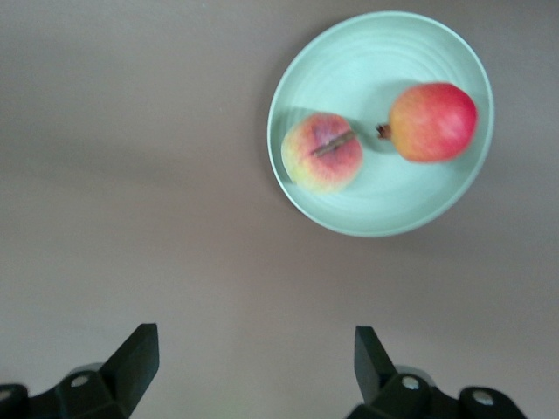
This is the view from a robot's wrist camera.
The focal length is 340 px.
Q: lateral offset of the round red fruit at x=435, y=121 from the end effector's fingertips. Report lengths in centimetres. Return JSON. Count right as positive. -> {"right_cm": 14.4}
tcp to the mint green plate at x=368, y=62 along the approach axis, how far
Report lengths in centimetres. Return JSON. -> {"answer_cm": 19.3}
In the wrist camera, up or down from the end effector centerline, how far is the mint green plate at x=368, y=62, in centimetres? Return JSON. Use signs: + is down. -> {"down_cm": -18.7}
Does the mint green plate at x=368, y=62 appear on the left or right relative to the tool tip? Return JSON. -> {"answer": "right"}
